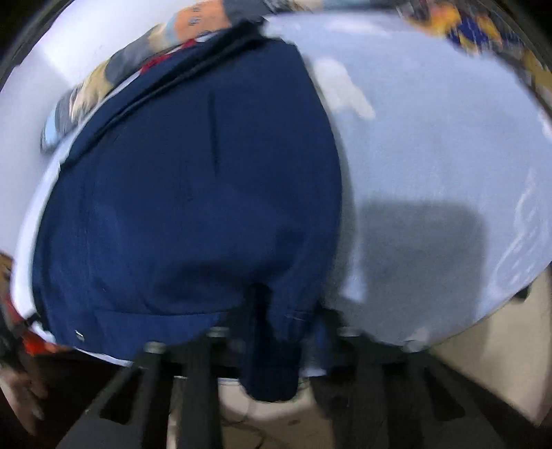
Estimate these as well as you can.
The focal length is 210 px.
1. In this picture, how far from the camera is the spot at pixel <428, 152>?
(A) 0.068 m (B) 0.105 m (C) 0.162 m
B
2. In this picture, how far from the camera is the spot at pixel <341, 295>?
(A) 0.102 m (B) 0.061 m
A
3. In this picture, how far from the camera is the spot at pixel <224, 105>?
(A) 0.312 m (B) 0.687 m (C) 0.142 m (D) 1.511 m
C
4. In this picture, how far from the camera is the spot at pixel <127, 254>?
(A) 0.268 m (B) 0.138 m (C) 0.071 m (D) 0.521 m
B
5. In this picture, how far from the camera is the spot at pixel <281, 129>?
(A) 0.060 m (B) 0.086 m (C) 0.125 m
C
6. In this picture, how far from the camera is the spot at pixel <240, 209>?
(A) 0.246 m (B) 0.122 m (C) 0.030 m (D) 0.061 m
B
